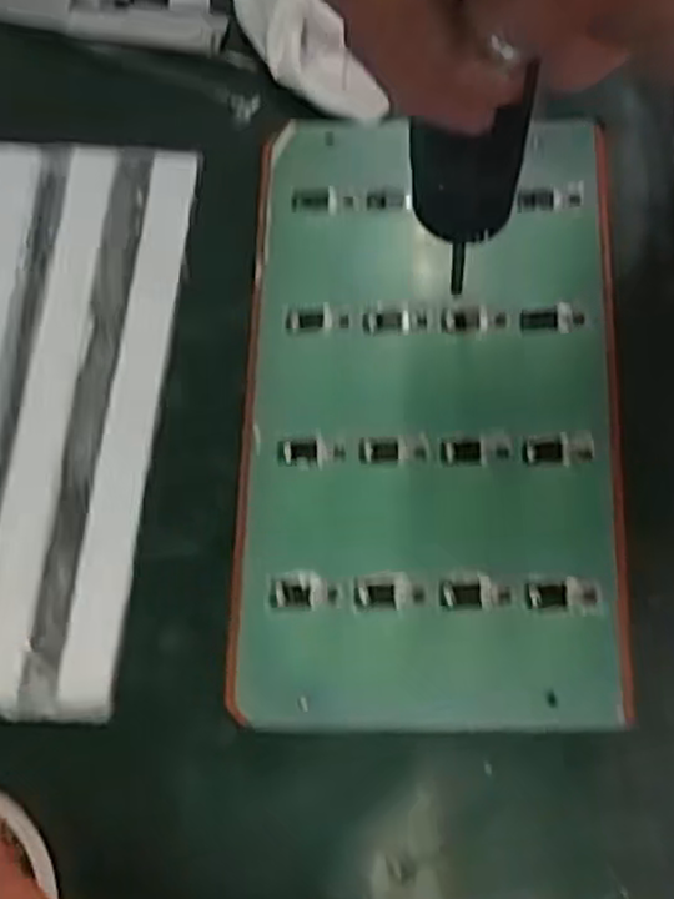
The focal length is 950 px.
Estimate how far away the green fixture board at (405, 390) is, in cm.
38.6
